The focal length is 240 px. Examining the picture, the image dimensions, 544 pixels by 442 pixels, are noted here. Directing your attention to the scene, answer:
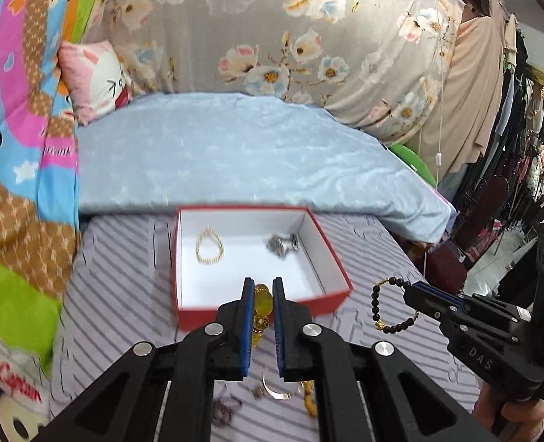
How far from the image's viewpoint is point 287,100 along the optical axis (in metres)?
1.132

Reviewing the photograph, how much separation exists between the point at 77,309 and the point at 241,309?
30.9cm

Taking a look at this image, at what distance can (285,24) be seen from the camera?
779 millimetres

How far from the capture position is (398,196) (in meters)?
0.670

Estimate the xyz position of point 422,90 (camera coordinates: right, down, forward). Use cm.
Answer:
(84.3, -72.3, 94.9)

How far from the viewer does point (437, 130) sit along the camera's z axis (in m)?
1.065

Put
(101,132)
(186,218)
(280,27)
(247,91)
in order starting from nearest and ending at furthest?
(186,218) < (101,132) < (280,27) < (247,91)

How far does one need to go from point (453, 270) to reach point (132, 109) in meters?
1.694

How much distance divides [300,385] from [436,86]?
1.482 m

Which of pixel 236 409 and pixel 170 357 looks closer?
pixel 170 357

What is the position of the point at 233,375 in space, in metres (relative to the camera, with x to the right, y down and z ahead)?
(-0.012, 0.048, 0.060)

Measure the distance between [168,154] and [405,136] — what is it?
1.279 m

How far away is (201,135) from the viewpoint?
648 mm

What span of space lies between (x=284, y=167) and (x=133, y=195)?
372 millimetres

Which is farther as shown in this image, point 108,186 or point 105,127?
point 105,127

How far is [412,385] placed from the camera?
0.148 ft

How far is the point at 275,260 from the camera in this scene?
39.6cm

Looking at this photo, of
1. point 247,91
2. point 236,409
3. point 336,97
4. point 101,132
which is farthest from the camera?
point 336,97

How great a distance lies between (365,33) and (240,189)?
1.102 meters

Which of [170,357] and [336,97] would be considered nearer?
[170,357]

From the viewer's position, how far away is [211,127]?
711mm

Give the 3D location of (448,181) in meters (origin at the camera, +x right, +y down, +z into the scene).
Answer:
(1.173, -0.263, 1.221)

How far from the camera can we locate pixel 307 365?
6.1cm
